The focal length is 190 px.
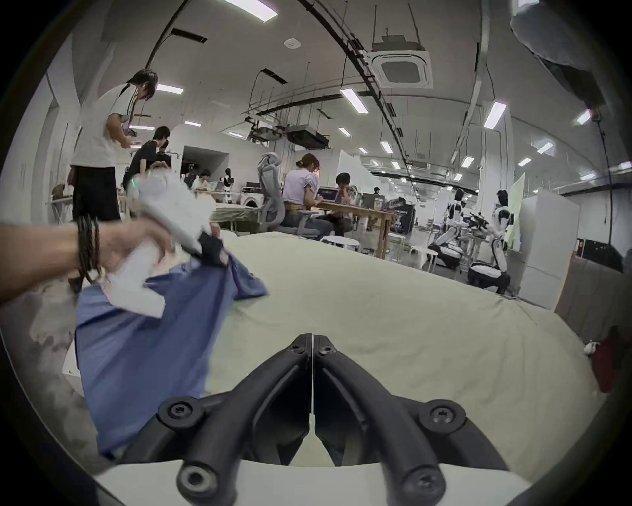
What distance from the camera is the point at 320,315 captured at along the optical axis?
0.413 meters

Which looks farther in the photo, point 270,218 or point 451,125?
point 451,125

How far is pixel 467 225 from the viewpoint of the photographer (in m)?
2.615

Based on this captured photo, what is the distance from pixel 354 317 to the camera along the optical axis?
1.388ft

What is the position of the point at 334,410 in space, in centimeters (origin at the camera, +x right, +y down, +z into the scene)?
(0.8, 6.9, 6.3)

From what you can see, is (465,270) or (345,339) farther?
(465,270)

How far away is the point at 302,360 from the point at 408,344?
0.352 m

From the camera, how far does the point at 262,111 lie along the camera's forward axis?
15.999 ft

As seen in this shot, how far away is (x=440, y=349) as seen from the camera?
316 millimetres

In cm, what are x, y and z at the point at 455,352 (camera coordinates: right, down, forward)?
(31.0, 22.1, 30.1)

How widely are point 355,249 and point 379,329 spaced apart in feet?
3.884

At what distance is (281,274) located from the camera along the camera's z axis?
0.610m

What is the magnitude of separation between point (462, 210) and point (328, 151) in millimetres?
5309

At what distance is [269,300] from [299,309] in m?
0.079

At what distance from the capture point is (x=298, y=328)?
1.153 feet

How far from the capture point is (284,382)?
6.5cm

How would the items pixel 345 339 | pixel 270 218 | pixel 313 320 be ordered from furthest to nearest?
pixel 270 218 → pixel 313 320 → pixel 345 339

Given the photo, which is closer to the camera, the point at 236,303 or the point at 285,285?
the point at 236,303

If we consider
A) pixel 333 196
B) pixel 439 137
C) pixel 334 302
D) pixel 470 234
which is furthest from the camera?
pixel 439 137

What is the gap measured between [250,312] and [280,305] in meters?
0.078

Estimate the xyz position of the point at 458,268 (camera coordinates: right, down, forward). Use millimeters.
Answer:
(2694, 284, 2871)

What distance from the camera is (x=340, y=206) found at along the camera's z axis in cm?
197.9

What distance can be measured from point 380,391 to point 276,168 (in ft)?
5.833
